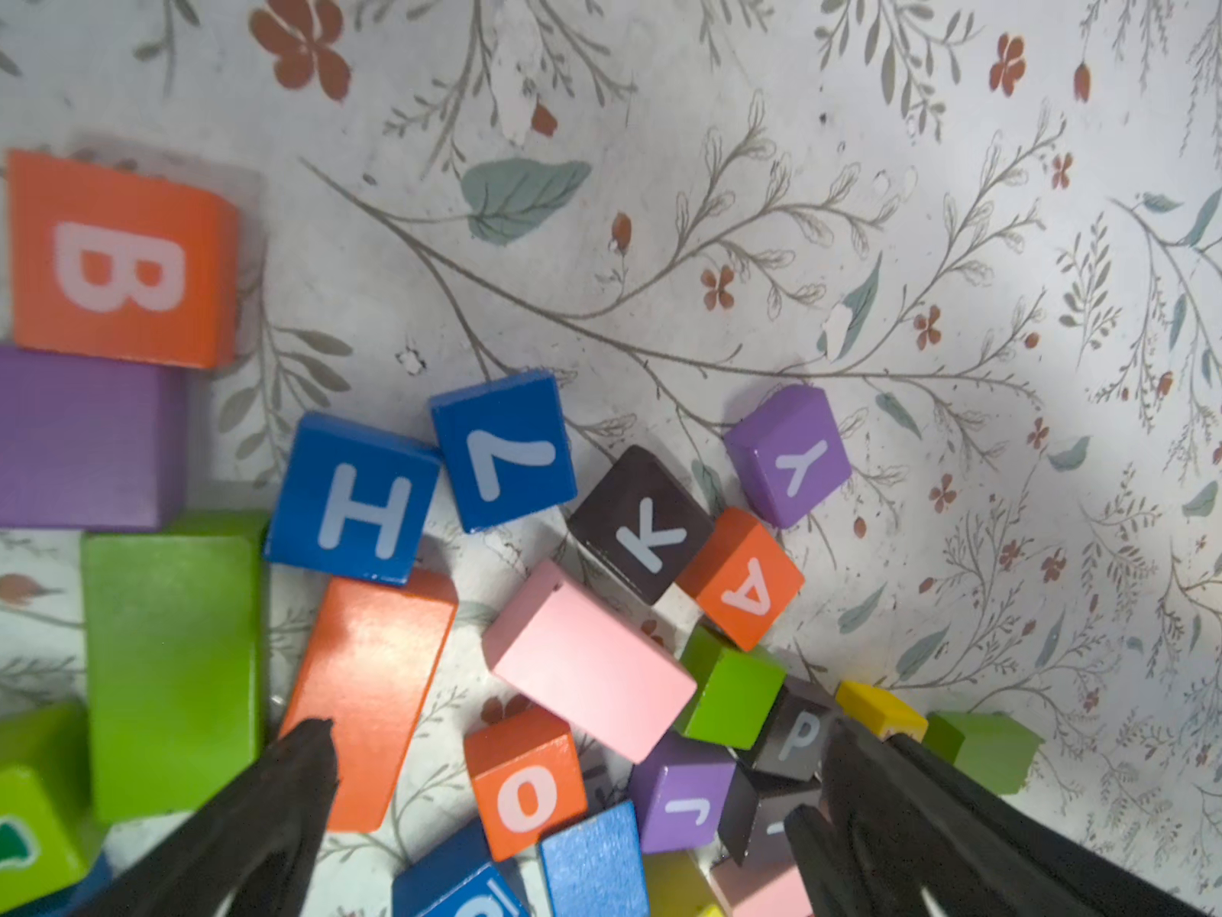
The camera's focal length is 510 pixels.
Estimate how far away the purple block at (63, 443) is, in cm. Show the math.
Actual size: about 3.0 cm
Edges: (61, 528), (66, 355)
Apparent size = sqrt((66 - 61)^2 + (528 - 355)^2) = 173 px
Distance = focal length * actual size / apparent size = 510 * 3.0 / 173 = 8.8 cm
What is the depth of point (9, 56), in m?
0.089
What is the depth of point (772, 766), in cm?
17.5
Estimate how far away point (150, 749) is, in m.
0.106
